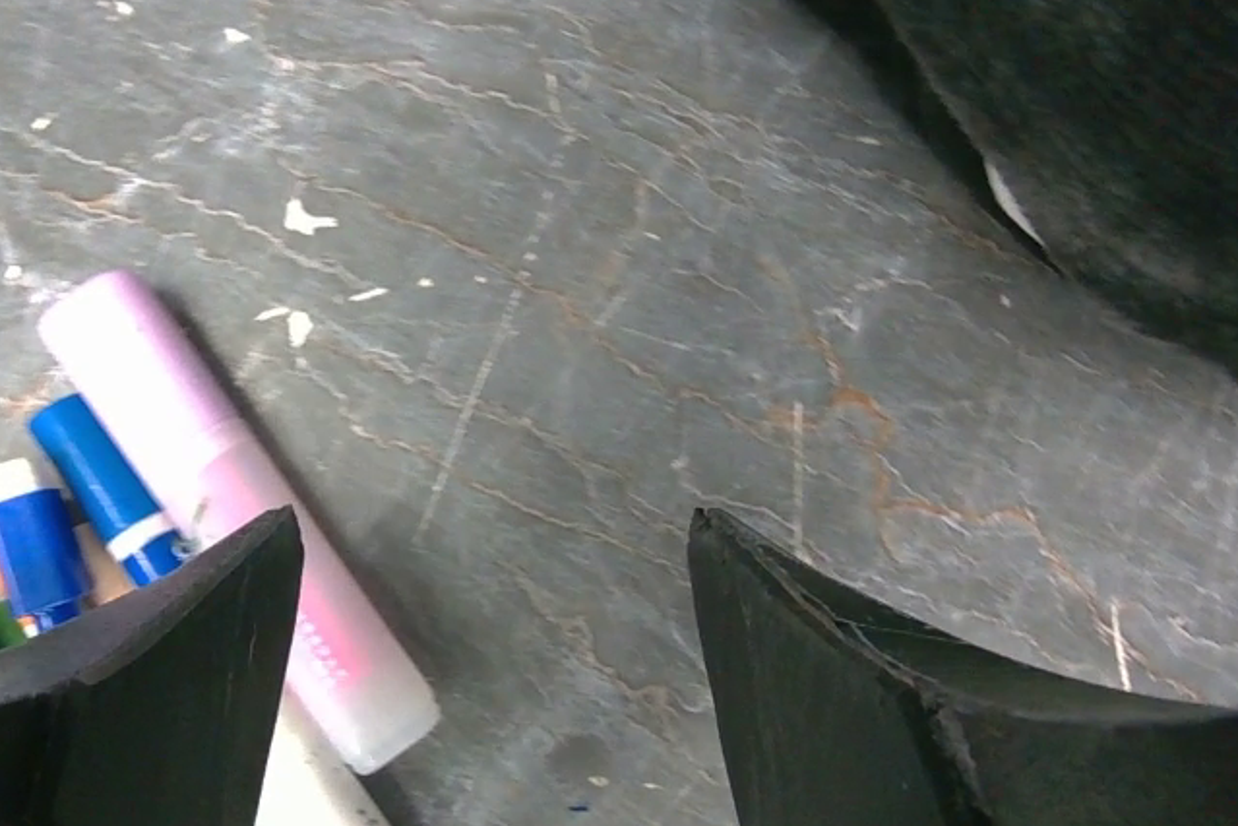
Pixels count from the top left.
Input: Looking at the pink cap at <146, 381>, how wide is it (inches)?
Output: 0.9in
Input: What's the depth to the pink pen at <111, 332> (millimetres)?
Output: 172mm
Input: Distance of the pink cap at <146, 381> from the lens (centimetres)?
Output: 17.2cm
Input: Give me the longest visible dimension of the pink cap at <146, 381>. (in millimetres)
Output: 46mm
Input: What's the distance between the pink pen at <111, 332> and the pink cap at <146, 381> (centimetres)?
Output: 1.2cm
